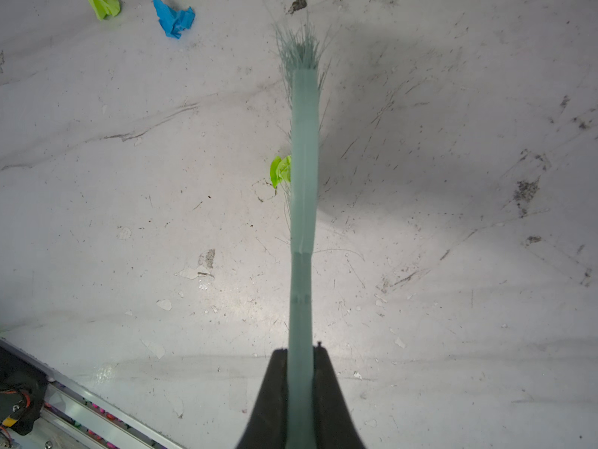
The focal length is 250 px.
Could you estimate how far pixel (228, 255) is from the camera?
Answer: About 9.8 inches
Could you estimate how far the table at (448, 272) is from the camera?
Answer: About 8.4 inches
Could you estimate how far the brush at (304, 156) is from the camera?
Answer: About 3.5 inches
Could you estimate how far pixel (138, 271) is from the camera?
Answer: About 10.6 inches
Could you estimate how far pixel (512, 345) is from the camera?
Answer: About 8.1 inches
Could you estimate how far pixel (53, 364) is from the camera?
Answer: About 11.7 inches
